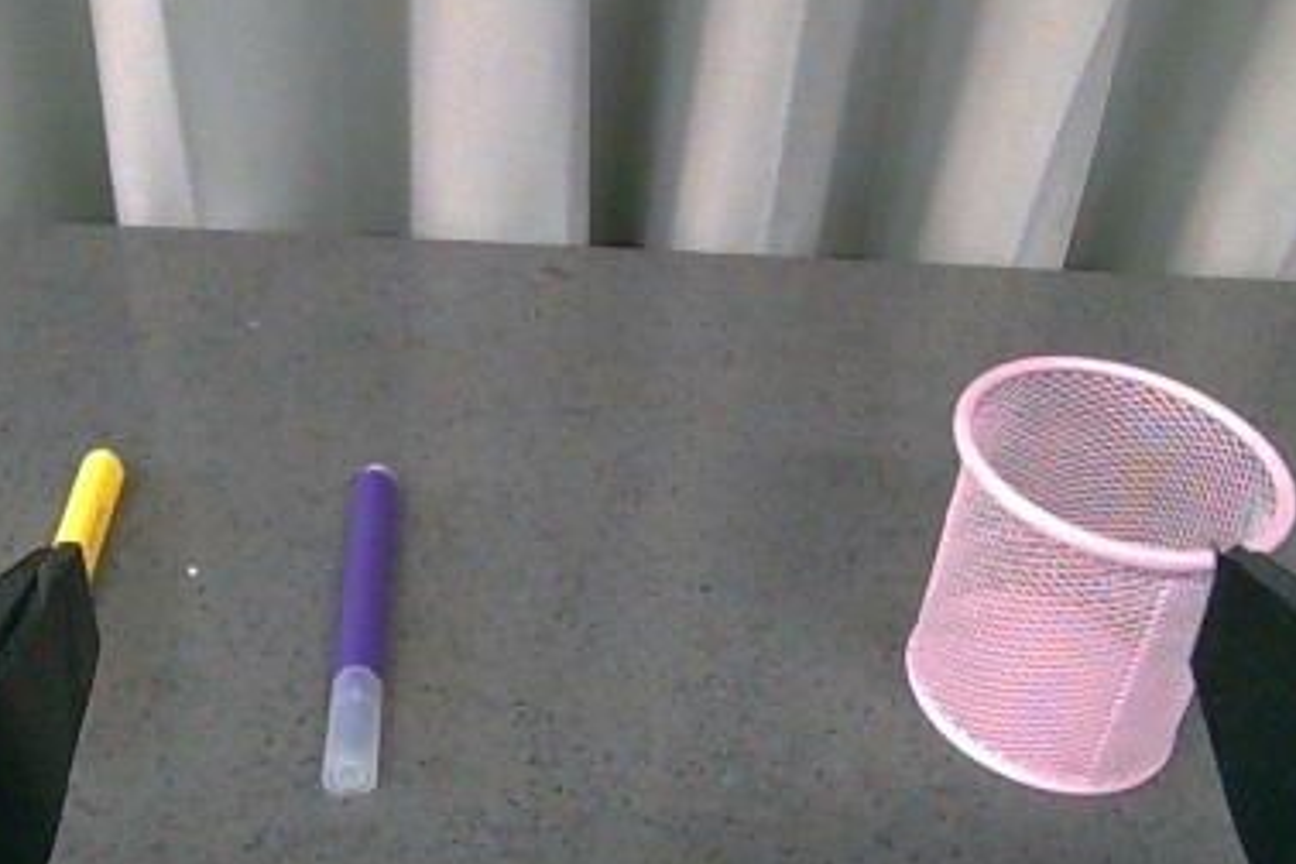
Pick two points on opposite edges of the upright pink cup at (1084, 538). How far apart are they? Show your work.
Real size ≈ 12.4 cm
Endpoints: (970, 754), (1168, 381)
Size in the image = √((1168 - 970)² + (754 - 381)²) = 422 px
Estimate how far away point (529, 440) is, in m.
0.533
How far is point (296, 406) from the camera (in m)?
0.548
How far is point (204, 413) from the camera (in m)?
0.541
